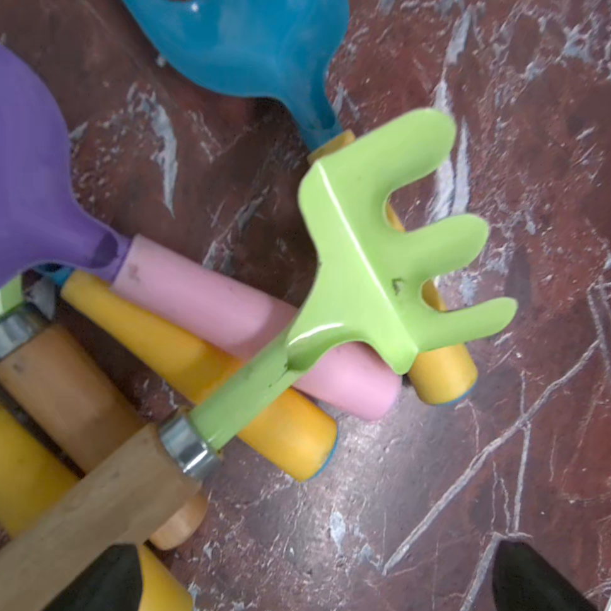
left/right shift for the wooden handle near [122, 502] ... 2.0 in left
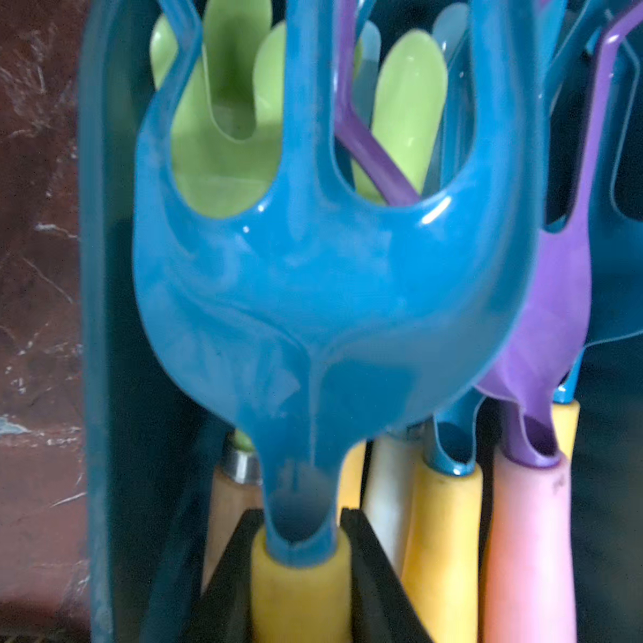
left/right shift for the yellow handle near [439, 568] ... 1.5 in right
